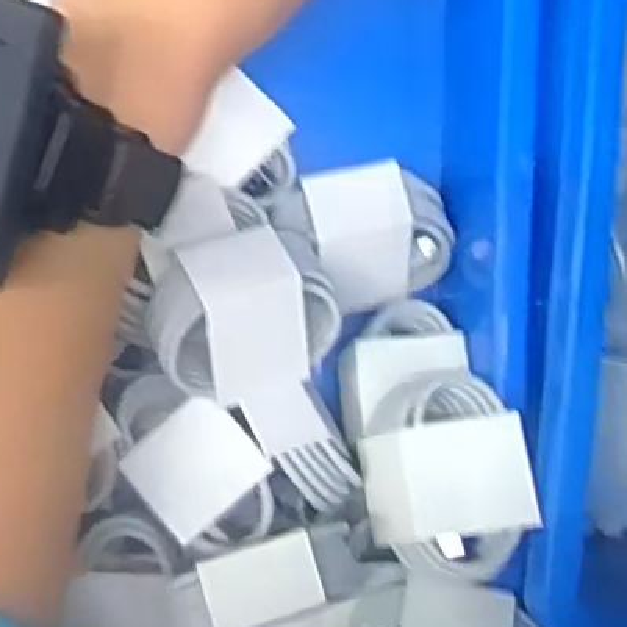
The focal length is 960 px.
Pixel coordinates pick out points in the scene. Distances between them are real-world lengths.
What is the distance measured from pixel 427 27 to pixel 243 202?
10.2 cm

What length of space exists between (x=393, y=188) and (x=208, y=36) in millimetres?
98

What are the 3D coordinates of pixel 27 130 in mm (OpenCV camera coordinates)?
(-69, -44, 225)

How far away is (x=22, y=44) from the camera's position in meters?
0.22

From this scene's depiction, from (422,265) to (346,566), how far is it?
0.11m

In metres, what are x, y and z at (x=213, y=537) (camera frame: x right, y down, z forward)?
(-0.033, 0.073, 0.313)

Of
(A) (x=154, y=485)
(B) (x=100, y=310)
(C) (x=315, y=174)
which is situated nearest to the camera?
(B) (x=100, y=310)

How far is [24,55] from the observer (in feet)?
0.72

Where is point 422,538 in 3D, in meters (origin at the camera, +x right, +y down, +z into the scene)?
(0.035, 0.072, 0.313)

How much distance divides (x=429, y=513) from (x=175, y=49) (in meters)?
0.17

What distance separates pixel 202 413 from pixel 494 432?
0.09m

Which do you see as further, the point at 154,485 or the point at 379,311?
the point at 379,311

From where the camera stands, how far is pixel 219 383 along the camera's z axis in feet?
1.01

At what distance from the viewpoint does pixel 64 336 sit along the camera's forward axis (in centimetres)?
26.1

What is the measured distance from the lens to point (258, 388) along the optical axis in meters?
0.32

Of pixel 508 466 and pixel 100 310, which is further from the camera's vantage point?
pixel 508 466

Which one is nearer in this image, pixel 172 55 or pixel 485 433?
pixel 172 55

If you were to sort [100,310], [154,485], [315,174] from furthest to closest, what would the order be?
[315,174] > [154,485] > [100,310]

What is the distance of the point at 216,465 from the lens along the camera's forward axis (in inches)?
12.29

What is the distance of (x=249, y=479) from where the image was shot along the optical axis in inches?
12.26

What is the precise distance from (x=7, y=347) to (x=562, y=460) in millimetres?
173

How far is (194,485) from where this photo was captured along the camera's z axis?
0.31 m

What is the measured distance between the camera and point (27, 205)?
0.751 feet
